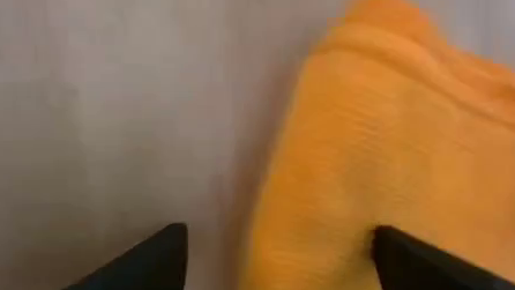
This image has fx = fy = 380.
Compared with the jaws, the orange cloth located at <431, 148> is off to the right.
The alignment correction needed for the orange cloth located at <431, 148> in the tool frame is 4.5 centimetres right and 2.4 centimetres up.
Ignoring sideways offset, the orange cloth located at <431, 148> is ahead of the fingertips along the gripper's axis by 1.5 centimetres.
